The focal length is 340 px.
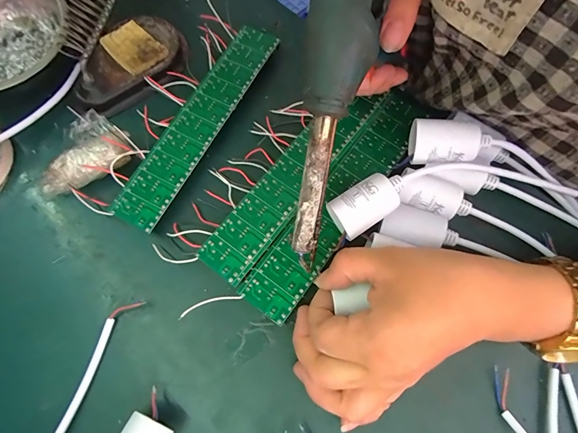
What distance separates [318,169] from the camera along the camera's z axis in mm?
198

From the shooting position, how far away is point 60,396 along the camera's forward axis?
226 millimetres

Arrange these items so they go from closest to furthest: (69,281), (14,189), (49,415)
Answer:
(49,415), (69,281), (14,189)

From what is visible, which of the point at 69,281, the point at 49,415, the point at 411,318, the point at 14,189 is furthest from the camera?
the point at 14,189

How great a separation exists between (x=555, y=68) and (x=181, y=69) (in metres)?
0.28

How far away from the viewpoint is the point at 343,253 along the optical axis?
218 mm

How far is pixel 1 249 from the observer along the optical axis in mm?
265

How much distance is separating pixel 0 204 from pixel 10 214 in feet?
0.05

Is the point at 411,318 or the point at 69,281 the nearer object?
the point at 411,318

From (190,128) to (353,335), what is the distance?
201 mm

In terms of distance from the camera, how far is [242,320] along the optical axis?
24.2cm

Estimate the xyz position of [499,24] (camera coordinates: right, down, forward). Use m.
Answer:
(0.108, -0.099, 0.176)

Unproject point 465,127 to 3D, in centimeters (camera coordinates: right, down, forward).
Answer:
(11.9, -6.0, 23.2)

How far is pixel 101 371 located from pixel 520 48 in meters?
0.32

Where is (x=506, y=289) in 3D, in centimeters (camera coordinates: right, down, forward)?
(11.6, 3.9, 18.4)

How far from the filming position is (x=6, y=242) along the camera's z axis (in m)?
0.27

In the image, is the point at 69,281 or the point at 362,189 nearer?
the point at 362,189

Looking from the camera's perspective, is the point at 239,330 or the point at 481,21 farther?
the point at 239,330

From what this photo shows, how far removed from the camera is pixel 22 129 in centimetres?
28.6

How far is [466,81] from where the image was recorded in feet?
0.76

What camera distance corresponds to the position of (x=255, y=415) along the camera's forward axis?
223 millimetres

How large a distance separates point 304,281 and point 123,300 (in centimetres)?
13.2

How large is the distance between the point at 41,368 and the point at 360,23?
29.5cm
